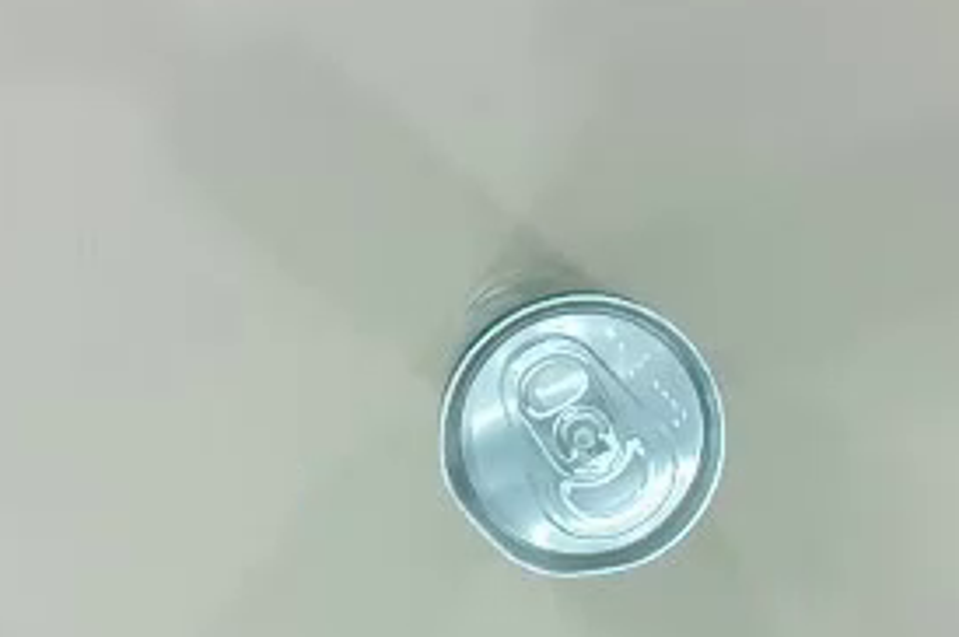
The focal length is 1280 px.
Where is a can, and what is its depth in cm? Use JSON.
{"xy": [582, 425], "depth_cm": 23.3}
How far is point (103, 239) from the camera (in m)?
0.350
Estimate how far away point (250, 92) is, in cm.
34.5
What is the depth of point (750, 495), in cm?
37.8
